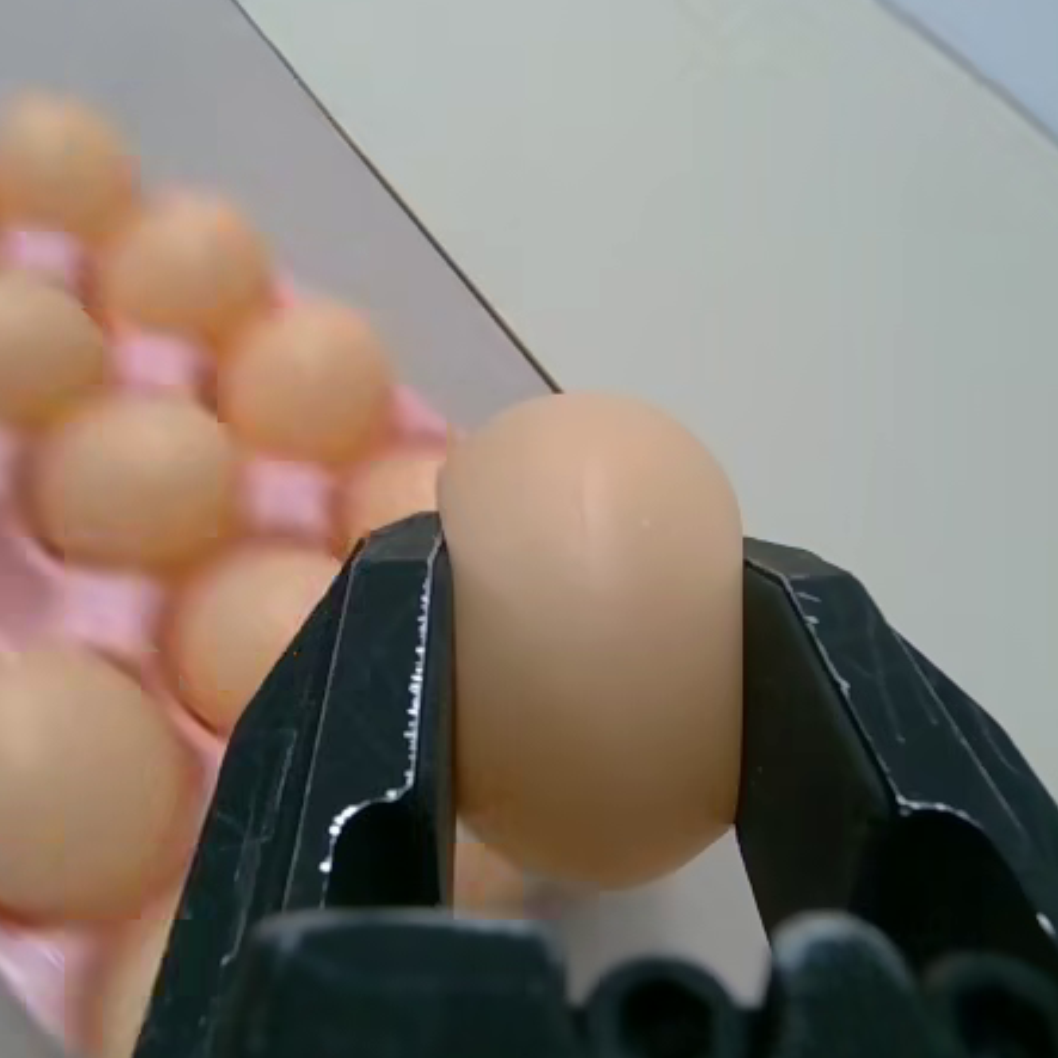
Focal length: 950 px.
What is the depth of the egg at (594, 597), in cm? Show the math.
Physical span ≈ 4.6 cm
Edge pixels: (582, 396), (613, 887)
Apparent span = sqrt((613 - 582)^2 + (887 - 396)^2) = 492 px
Depth = focal length * physical span / apparent span = 950 * 4.6 / 492 = 8.9 cm
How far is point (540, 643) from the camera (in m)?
0.079
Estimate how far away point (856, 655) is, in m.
0.068
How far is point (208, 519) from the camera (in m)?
0.187
